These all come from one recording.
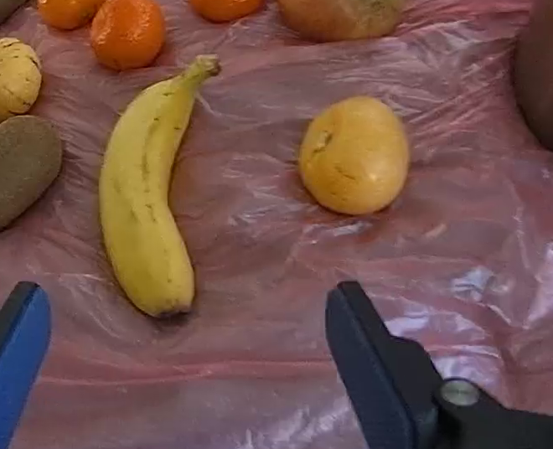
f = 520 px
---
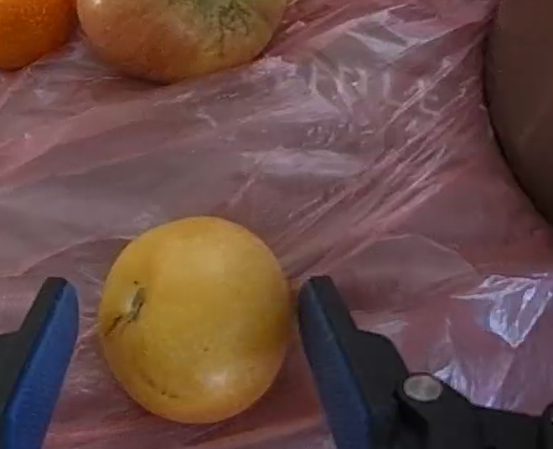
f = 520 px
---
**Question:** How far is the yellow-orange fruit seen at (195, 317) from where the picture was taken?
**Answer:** 107 millimeters

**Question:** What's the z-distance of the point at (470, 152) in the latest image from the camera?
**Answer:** 161 millimeters

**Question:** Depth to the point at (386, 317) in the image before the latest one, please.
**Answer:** 189 millimeters

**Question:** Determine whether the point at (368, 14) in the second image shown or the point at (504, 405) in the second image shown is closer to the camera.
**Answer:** The point at (504, 405) in the second image shown

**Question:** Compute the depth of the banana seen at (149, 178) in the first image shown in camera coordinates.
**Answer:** 219 millimeters

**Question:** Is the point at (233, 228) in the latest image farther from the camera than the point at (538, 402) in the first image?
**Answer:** Nope

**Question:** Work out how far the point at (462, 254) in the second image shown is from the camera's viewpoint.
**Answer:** 138 millimeters

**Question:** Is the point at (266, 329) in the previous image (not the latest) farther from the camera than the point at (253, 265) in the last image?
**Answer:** Yep

